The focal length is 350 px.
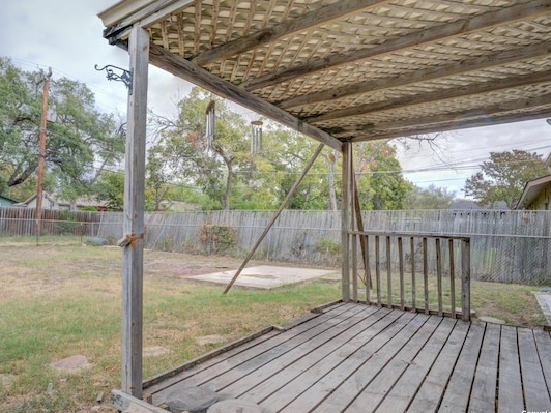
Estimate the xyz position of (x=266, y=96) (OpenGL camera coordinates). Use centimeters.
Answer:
(-8, 97, -312)

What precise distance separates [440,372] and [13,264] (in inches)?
324

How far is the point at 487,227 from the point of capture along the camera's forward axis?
7.35 meters

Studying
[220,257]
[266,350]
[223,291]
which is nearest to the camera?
[266,350]

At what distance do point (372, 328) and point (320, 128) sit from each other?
86.4 inches

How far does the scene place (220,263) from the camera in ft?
29.3

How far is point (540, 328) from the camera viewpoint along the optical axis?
10.9ft

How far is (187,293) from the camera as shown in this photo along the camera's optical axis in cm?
503

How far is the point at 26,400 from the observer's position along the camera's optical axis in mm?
1901

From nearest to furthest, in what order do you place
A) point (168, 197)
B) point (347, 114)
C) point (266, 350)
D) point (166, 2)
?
point (166, 2) < point (266, 350) < point (347, 114) < point (168, 197)

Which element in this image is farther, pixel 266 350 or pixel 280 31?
pixel 266 350

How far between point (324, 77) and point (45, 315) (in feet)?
12.2

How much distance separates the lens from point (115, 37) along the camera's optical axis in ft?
6.50

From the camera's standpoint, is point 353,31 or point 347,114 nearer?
point 353,31

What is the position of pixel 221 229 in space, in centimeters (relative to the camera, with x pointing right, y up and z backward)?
(-167, -70, -1067)

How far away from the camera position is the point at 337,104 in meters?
3.35

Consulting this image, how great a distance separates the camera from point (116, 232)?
44.0 ft

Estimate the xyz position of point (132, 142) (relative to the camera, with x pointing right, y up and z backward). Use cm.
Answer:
(-74, 33, -177)

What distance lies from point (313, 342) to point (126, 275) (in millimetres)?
1528

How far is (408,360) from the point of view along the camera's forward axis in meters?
2.34

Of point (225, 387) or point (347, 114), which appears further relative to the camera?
point (347, 114)

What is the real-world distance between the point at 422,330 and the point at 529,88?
213 centimetres

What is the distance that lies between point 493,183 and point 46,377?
21.8 m
